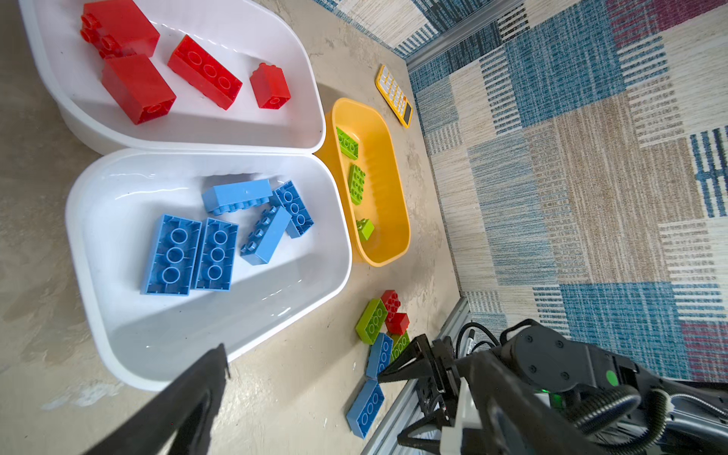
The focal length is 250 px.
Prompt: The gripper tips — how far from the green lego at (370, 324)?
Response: 33.6 centimeters.

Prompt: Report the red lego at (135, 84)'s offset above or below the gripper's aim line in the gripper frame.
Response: Up by 8.8 centimeters.

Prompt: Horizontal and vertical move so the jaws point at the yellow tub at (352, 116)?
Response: Right by 1.1 centimeters; up by 4.1 centimeters.

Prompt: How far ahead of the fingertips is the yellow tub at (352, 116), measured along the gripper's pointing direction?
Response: 40.5 centimeters.

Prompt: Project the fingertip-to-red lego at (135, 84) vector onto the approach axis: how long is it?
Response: 17.6 centimeters.

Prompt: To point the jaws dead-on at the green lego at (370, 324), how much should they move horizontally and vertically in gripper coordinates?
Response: Right by 3.7 centimeters; down by 23.8 centimeters.

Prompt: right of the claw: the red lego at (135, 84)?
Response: No.

